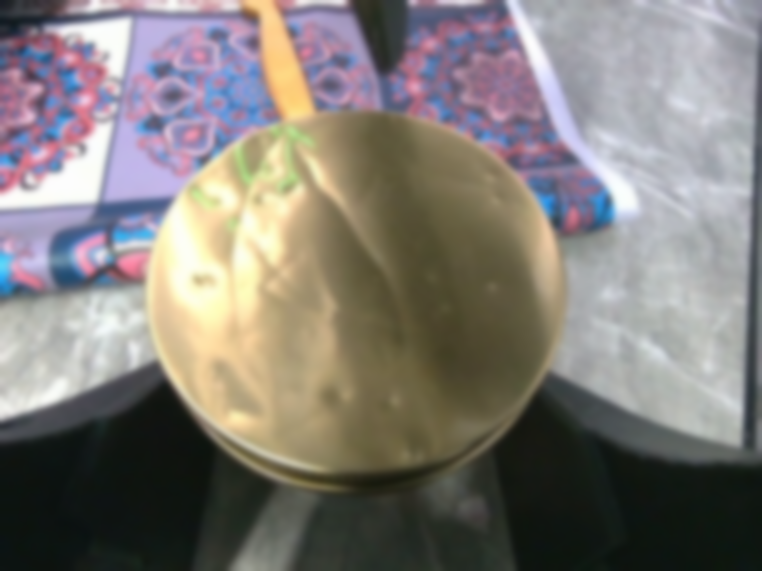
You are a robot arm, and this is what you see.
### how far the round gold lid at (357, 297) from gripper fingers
68 mm in a straight line.

